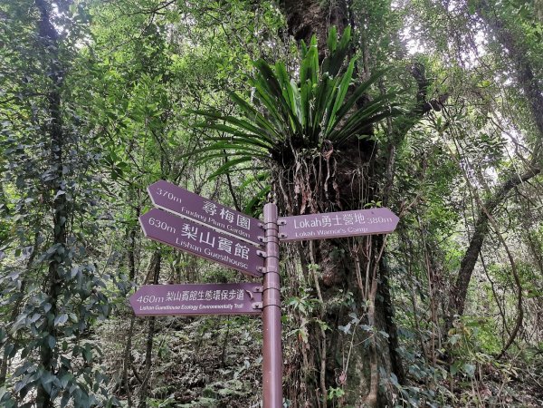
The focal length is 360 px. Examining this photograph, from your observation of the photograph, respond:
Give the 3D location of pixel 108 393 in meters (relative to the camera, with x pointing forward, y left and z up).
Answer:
(2.30, 1.04, -1.20)

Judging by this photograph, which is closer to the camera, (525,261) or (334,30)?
(334,30)

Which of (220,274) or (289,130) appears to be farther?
(220,274)

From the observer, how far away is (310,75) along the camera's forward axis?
2.46m

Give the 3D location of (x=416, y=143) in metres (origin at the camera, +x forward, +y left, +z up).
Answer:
(2.97, -1.20, 0.50)

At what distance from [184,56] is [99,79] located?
1.32m

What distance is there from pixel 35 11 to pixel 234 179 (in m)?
2.98

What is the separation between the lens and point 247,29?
354cm

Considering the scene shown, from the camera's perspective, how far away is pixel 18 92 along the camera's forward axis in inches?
86.7

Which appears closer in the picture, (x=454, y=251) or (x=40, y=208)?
(x=40, y=208)

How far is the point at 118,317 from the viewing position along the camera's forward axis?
3.04 meters

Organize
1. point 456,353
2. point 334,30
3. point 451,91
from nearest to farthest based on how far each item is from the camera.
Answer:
point 456,353 < point 334,30 < point 451,91

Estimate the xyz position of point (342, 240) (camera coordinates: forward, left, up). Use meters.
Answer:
(2.42, -0.48, -0.25)

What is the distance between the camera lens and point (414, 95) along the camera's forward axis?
3.37 m

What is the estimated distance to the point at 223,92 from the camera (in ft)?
12.2

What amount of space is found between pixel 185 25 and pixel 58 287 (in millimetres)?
3235

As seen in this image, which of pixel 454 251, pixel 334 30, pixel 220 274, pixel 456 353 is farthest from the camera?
pixel 454 251

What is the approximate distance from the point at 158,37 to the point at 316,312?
3103 millimetres

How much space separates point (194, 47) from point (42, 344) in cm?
341

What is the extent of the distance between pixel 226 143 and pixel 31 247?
1.39 meters

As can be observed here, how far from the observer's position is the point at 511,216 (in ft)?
13.7

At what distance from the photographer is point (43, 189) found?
2.18m

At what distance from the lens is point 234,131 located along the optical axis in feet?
8.39
